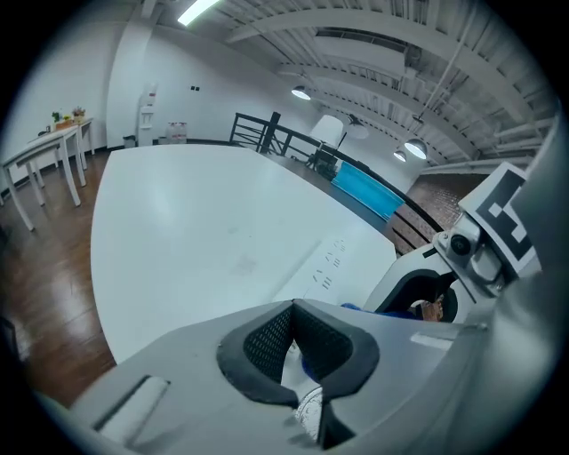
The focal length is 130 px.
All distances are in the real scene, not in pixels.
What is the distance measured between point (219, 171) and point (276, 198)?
0.532 ft

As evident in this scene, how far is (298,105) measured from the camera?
10.899 ft

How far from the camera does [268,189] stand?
31.9 cm

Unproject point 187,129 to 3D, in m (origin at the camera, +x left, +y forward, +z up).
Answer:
(2.200, 2.150, 2.224)

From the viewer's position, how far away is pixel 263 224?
0.211 metres

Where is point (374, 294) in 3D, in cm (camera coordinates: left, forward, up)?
(-9.3, 11.8, -6.9)

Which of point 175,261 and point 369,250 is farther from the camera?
point 369,250

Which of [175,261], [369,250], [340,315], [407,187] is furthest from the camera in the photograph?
[407,187]

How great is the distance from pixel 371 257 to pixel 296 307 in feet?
0.822

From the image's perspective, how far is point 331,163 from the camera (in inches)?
37.21

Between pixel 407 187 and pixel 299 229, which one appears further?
pixel 407 187

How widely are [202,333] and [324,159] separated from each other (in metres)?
1.084

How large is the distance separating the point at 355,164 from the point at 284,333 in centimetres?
145.7

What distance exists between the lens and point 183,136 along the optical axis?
7.030 ft

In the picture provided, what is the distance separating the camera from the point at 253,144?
8.874 feet

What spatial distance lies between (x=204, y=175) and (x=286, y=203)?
19.3 cm

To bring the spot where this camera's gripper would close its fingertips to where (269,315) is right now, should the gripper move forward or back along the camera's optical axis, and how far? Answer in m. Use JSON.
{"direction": "back", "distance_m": 0.032}

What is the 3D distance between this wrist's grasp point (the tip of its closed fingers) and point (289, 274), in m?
0.049

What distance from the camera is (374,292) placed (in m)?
0.119

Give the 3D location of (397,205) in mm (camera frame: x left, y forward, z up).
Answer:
(-589, 585, 125)

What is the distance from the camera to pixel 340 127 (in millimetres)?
659

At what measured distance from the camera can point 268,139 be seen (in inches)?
99.66

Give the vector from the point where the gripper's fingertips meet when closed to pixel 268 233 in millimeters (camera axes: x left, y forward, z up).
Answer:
(34, 91, 47)

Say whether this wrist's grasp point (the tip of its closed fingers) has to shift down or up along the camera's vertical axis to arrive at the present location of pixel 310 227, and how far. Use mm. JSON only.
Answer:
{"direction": "up", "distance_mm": 56}

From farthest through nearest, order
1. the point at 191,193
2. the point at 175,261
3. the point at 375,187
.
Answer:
the point at 375,187 > the point at 191,193 > the point at 175,261

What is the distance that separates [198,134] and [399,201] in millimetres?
3825
